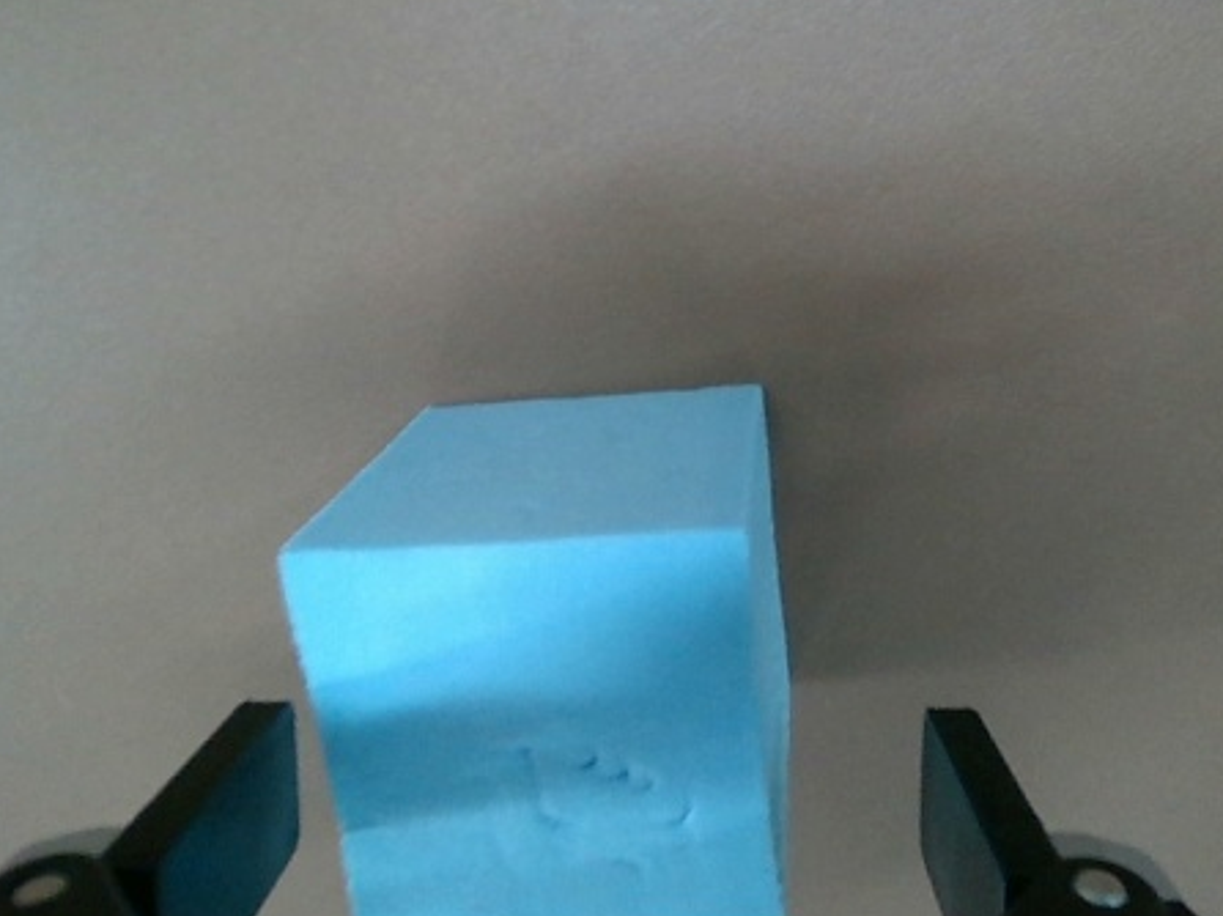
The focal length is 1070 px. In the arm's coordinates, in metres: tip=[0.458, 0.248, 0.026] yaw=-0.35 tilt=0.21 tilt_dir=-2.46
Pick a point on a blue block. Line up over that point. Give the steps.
Blue block: at (549, 673)
Going straight down, the gripper lands at: (613, 729)
Error right in the picture ≈ -0.003 m
Error up in the picture ≈ 0.028 m
Picture right, in the arm's axes = (cos(yaw), sin(yaw)) = (cos(-0.35), sin(-0.35)) = (0.939, -0.343)
Picture up, in the arm's axes = (-sin(yaw), cos(yaw)) = (0.343, 0.939)
Move = error right × picture right + error up × picture up = -0.003 × (0.939, -0.343) + 0.028 × (0.343, 0.939) = (0.007, 0.027) m
Goal = tip + move = (0.458, 0.248) + (0.007, 0.027) = (0.465, 0.275) m
Length of the move = √(0.007² + 0.027²) = 0.028 m
Already lined up (within 0.02 m)? 0.028 ≥ 0.02, so no
